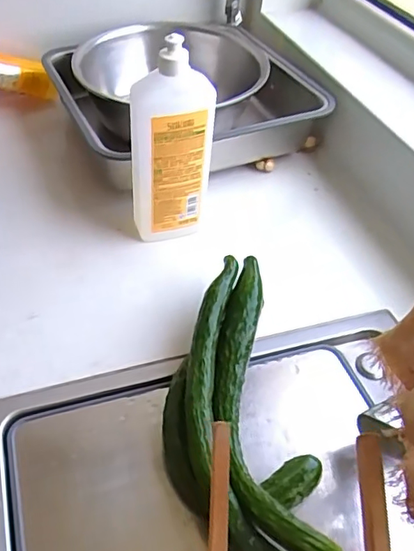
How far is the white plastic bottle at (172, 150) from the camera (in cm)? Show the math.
Endpoints: (172, 33), (172, 238)
True size ≈ 24.1 cm
Size in pixels = 238 − 33 = 205 px
Focal length ≈ 500 px
Distance = focal length × true size ÷ size in pixels = 500 × 24.1 ÷ 205 = 58.8 cm
